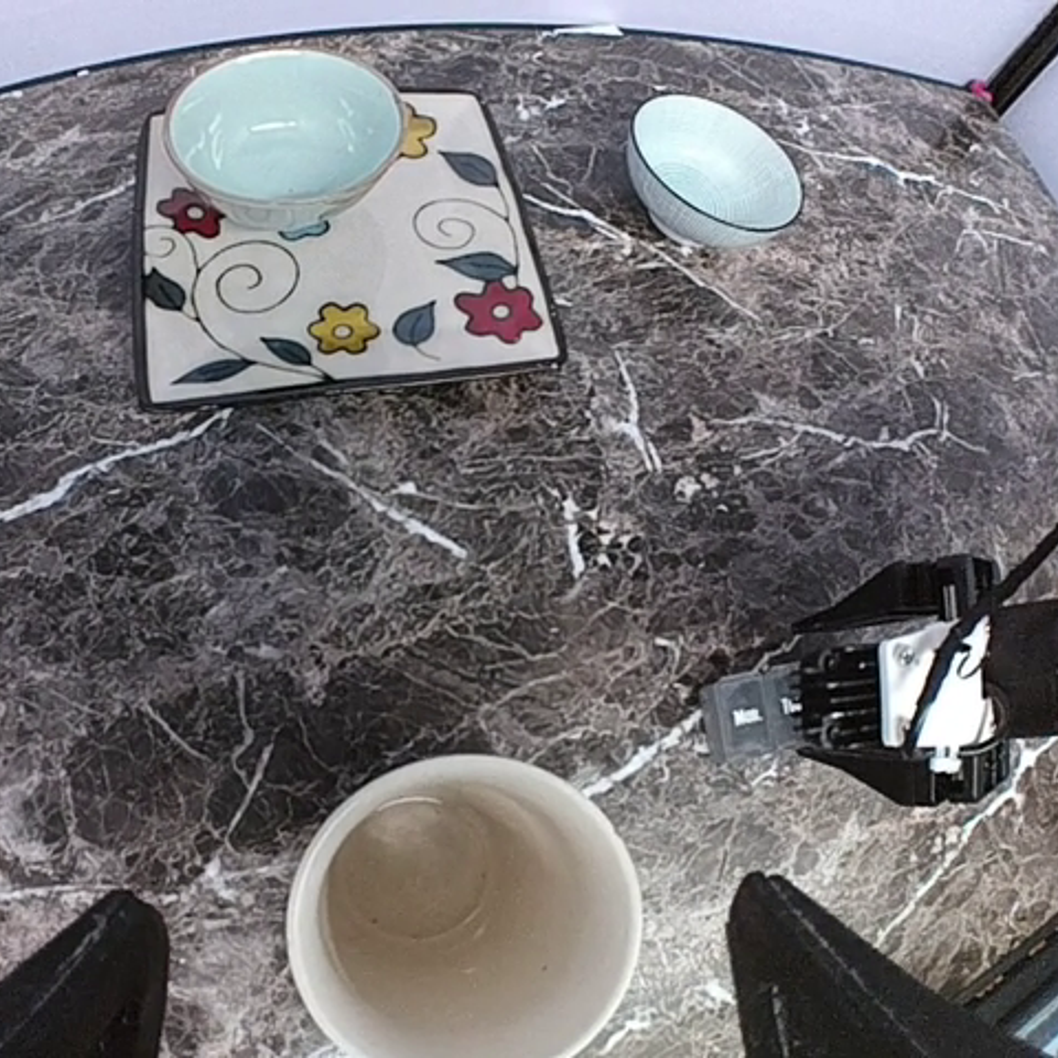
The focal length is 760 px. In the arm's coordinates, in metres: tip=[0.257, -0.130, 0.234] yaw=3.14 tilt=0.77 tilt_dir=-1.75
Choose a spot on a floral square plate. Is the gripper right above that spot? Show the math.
Floral square plate: at (415, 287)
Spot straight below the gripper: (363, 835)
Offset right in the image ≈ 0.024 m
Offset up in the image ≈ 0.263 m
Image right, in the arm's axes = (cos(yaw), sin(yaw)) = (cos(3.14), sin(3.14)) = (-1.000, 0.002)
Image up, in the arm's axes = (-sin(yaw), cos(yaw)) = (-0.002, -1.000)
Move = offset right · image right + offset up · image up = 0.024 · (-1.000, 0.002) + 0.263 · (-0.002, -1.000) = (-0.025, -0.263) m
Goal = tip + move = (0.257, -0.130) + (-0.025, -0.263) = (0.232, -0.393) m
Length of the move = √((-0.025)² + (-0.263)²) = 0.264 m
Lined up (within 0.02 m)? 0.264 ≥ 0.02, so no
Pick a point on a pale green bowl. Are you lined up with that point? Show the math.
Pale green bowl: at (287, 133)
Spot straight below the gripper: (363, 835)
Offset right in the image ≈ -0.050 m
Offset up in the image ≈ 0.339 m
Image right, in the arm's axes = (cos(yaw), sin(yaw)) = (cos(3.14), sin(3.14)) = (-1.000, 0.002)
Image up, in the arm's axes = (-sin(yaw), cos(yaw)) = (-0.002, -1.000)
Move = offset right · image right + offset up · image up = -0.050 · (-1.000, 0.002) + 0.339 · (-0.002, -1.000) = (0.049, -0.339) m
Goal = tip + move = (0.257, -0.130) + (0.049, -0.339) = (0.306, -0.469) m
Length of the move = √(0.049² + (-0.339)²) = 0.343 m
Lined up (within 0.02 m)? 0.343 ≥ 0.02, so no
